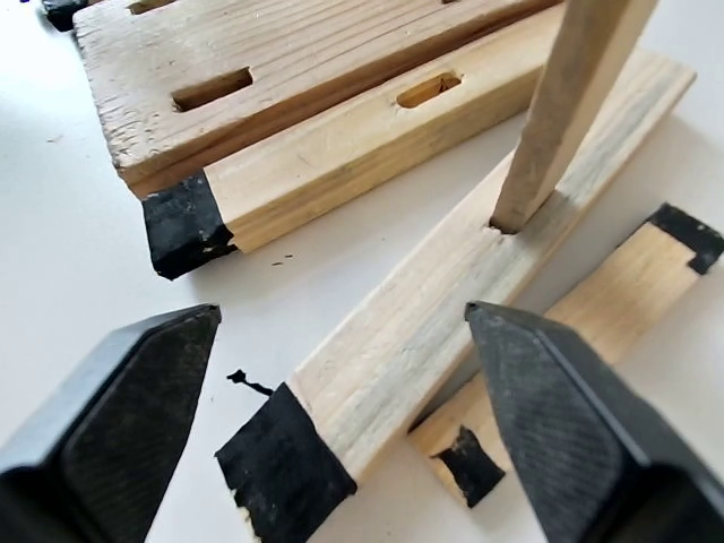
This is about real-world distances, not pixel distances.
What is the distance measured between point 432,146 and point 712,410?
0.459 feet

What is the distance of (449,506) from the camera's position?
0.347 ft

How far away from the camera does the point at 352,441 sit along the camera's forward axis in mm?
99

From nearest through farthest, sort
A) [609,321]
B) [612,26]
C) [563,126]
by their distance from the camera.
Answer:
[612,26] → [563,126] → [609,321]

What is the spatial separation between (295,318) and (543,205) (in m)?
0.101

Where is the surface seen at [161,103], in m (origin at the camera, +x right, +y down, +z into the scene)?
(-0.083, -0.081, 0.148)

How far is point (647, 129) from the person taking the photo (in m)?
0.134

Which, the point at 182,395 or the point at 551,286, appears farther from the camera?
the point at 551,286

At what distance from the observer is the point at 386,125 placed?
141 mm

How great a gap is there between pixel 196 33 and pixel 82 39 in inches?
2.48

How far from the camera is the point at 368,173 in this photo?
0.145 metres

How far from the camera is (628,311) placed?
11.8cm

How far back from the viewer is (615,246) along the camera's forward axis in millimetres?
136

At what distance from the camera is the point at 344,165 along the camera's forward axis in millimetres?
135

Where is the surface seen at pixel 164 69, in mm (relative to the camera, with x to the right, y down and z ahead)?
(-87, -101, 156)

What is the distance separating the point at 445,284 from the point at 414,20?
0.128 metres

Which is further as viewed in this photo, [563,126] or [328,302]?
[328,302]

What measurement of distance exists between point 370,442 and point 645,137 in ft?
0.508

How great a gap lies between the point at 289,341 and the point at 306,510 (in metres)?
0.056

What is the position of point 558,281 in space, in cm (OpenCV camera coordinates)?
(7.8, -0.4, 13.2)

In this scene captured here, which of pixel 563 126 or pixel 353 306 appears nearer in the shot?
pixel 563 126

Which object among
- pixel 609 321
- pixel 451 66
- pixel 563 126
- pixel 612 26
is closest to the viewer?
pixel 612 26

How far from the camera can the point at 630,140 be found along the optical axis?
0.435 ft
